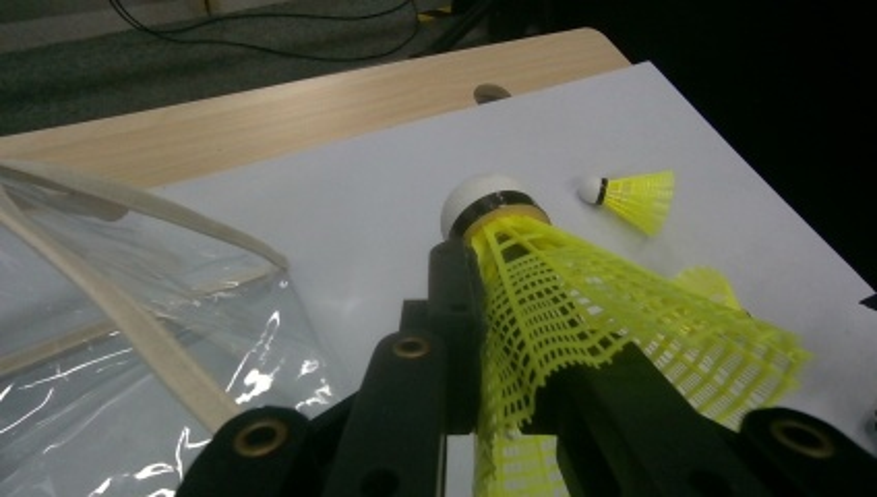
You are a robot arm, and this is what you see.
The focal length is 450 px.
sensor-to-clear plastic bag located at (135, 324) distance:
12.2 cm
